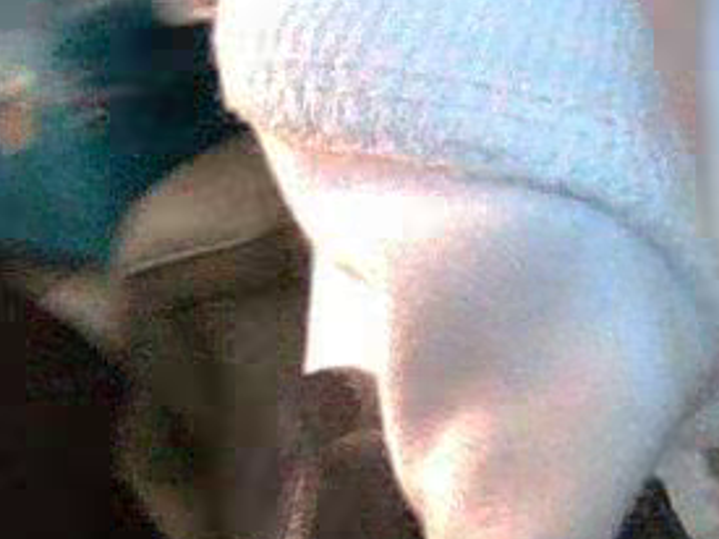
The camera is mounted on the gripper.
Find the distance between pixel (364, 35) and the camera. Roughly is fine. Use a full sentence.
Pixel (364, 35) has a depth from the camera of 3 in.
Measure pixel (364, 35) to pixel (563, 414), straight line. Roughly is fine. Use a full sentence.
distance from pixel (364, 35) to pixel (563, 414) is roughly 1 in
What is the direct line distance between pixel (375, 487) and pixel (267, 32)? Roughly is fine. Use a full sentence.
The vector from pixel (375, 487) to pixel (267, 32) has a length of 1 in.
I need the depth offset of pixel (244, 247) relative to pixel (401, 338), please. Roughly is fine. Use a full sentence.
In this image, pixel (244, 247) is behind pixel (401, 338) by roughly 28 in.
Is the camera more than 1 in away from pixel (586, 487)?
yes
Kindly provide the distance between pixel (401, 338) and pixel (244, 247). Roughly is fine. Use a full sentence.
Between pixel (401, 338) and pixel (244, 247), the distance is 28 in.
Depth estimate for pixel (267, 32), please. Roughly is fine. Use a full sentence.
Looking through the camera, pixel (267, 32) is about 3 in away.
